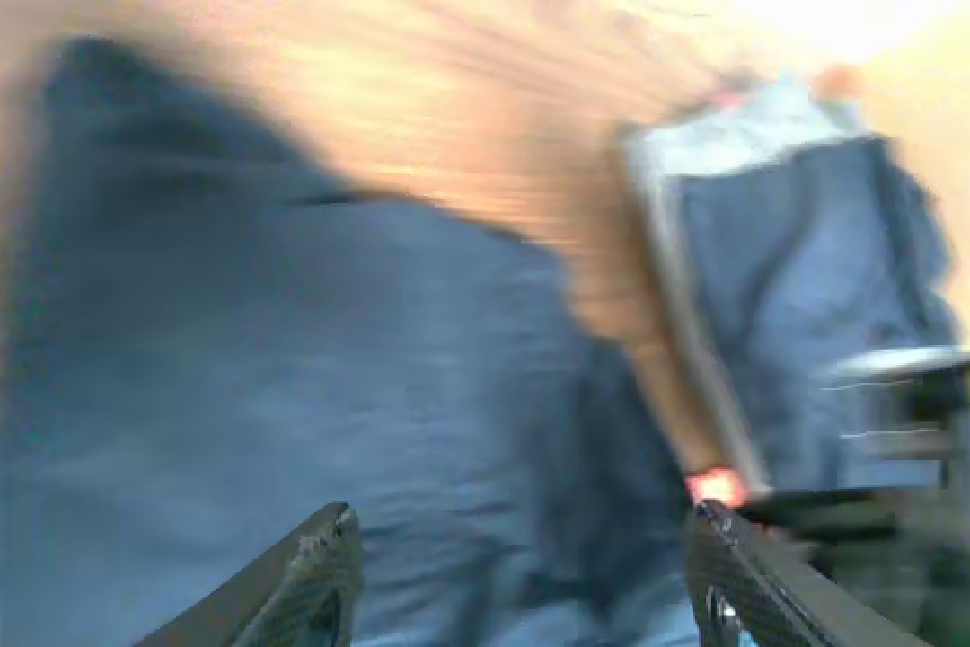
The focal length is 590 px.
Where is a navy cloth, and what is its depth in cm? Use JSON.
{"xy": [295, 347], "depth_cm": 26.2}
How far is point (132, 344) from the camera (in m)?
0.223
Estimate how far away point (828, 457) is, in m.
0.455
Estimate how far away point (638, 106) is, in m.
0.471
